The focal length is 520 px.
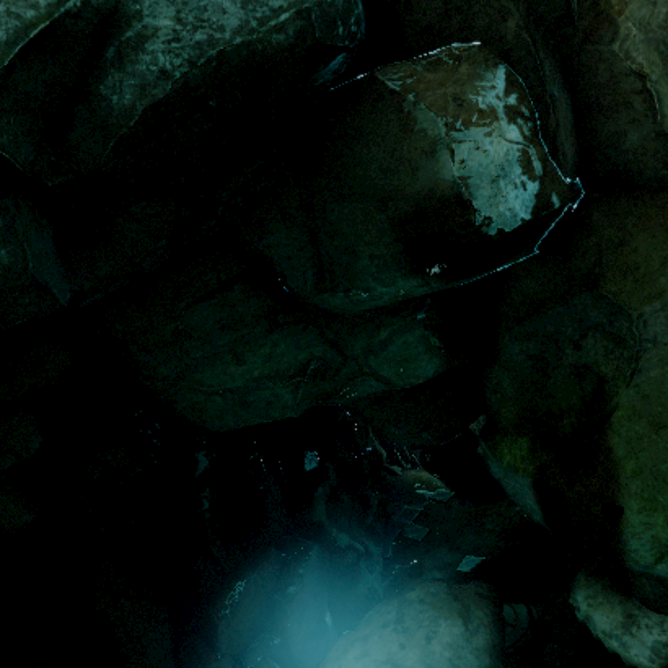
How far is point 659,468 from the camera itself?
7751 mm

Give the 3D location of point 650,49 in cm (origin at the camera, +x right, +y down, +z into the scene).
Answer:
(412, -371, 780)

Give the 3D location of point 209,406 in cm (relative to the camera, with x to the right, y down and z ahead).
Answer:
(-278, 163, 1112)

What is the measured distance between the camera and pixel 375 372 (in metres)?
10.8

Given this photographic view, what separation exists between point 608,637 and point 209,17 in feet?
33.6

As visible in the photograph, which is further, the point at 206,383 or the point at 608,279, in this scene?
the point at 206,383

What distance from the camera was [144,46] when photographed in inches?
230

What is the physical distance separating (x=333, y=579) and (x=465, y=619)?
32.1ft

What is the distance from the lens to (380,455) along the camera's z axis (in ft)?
91.2

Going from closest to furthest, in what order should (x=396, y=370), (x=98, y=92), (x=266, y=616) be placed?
(x=98, y=92)
(x=396, y=370)
(x=266, y=616)

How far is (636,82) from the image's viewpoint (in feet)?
25.4

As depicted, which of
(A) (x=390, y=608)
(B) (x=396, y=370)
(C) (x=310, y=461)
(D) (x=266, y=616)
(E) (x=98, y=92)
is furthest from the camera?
(C) (x=310, y=461)

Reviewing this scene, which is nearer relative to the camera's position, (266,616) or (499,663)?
(499,663)

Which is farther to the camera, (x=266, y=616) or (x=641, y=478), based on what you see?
(x=266, y=616)

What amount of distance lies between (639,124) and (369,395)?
664cm

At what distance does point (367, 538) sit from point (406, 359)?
15425 mm

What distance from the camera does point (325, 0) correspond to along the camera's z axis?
639cm

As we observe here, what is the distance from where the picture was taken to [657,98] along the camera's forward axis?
775 centimetres

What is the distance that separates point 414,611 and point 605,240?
9047 mm

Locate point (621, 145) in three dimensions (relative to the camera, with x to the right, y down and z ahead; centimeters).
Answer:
(401, -261, 820)

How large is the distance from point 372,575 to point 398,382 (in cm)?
1378

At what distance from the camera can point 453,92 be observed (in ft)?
23.7

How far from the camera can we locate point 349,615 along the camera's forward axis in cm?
2037
